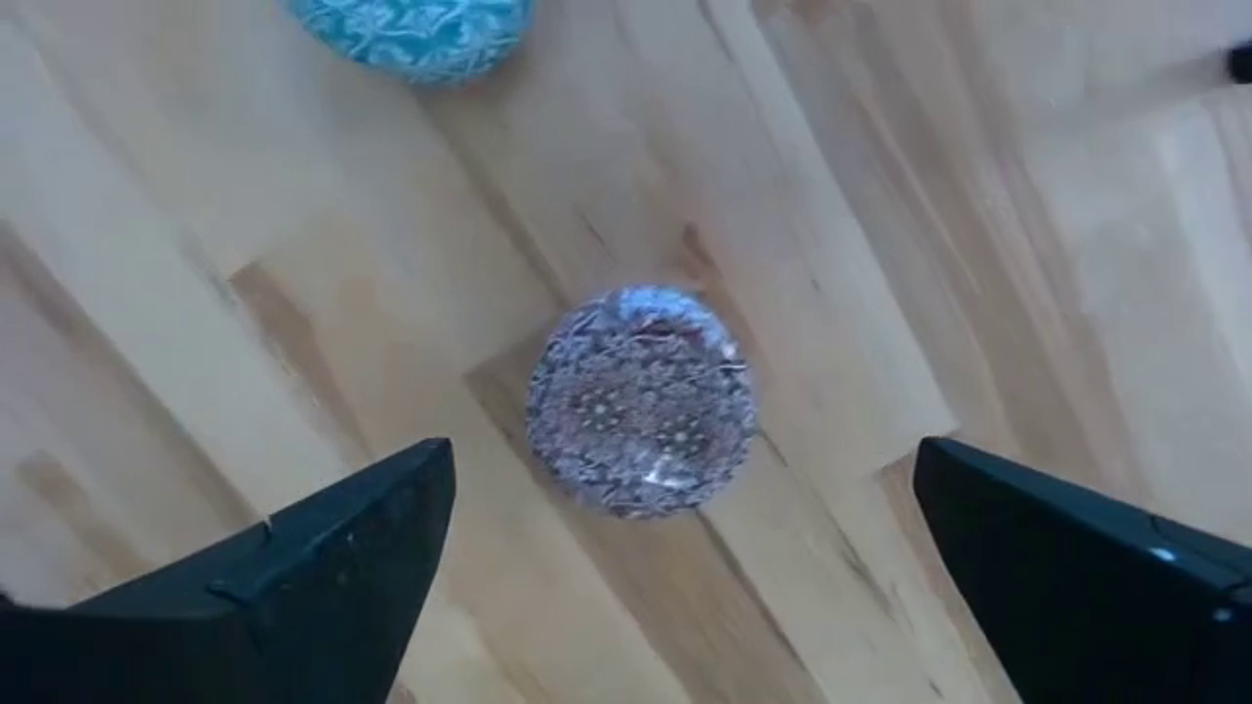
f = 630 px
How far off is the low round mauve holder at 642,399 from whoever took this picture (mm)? 164 millimeters
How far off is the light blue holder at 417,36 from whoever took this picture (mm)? 141 millimeters
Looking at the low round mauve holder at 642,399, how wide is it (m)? 0.059 meters
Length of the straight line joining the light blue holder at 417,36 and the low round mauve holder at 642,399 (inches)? 3.9 inches
